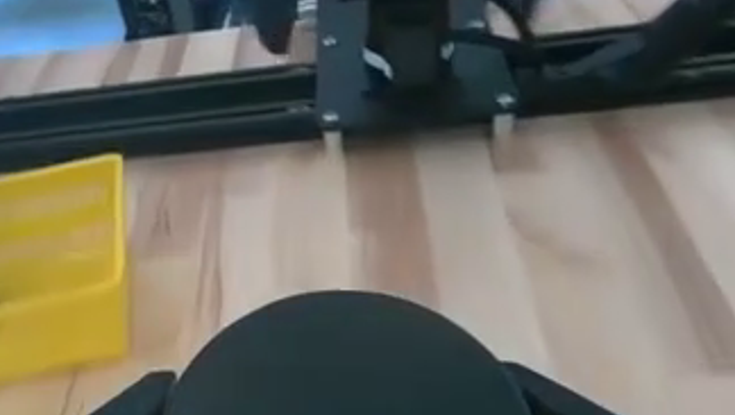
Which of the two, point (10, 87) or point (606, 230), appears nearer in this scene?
point (606, 230)

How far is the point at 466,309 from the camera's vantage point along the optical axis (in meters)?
0.37

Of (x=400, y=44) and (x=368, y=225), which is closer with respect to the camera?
(x=368, y=225)

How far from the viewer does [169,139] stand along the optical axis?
0.49 m

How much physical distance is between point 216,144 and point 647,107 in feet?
0.91

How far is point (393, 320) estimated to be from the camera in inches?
3.68

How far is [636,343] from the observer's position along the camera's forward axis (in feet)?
1.13

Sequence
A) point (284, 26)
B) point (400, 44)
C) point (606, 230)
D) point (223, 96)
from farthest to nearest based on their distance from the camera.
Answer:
point (223, 96), point (400, 44), point (606, 230), point (284, 26)

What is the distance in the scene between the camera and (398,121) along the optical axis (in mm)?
467

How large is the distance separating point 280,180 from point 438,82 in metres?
0.12

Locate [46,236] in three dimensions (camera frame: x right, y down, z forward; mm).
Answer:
(-188, 17, 410)

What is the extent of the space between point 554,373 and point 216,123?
0.28 meters

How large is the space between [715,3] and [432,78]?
164 millimetres

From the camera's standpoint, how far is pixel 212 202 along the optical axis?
451mm

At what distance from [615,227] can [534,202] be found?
0.148 ft

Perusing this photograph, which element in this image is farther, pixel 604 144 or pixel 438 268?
pixel 604 144

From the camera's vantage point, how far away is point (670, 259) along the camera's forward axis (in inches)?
15.19

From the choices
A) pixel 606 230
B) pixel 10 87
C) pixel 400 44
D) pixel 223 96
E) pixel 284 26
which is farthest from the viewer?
pixel 10 87

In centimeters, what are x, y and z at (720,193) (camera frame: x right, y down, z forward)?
(18.8, -0.6, 42.3)

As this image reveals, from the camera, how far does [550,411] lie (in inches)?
3.55

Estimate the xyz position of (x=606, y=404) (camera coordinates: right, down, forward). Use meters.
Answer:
(0.100, 0.084, 0.318)

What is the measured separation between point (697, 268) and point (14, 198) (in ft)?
1.19

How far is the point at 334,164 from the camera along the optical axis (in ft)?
1.55
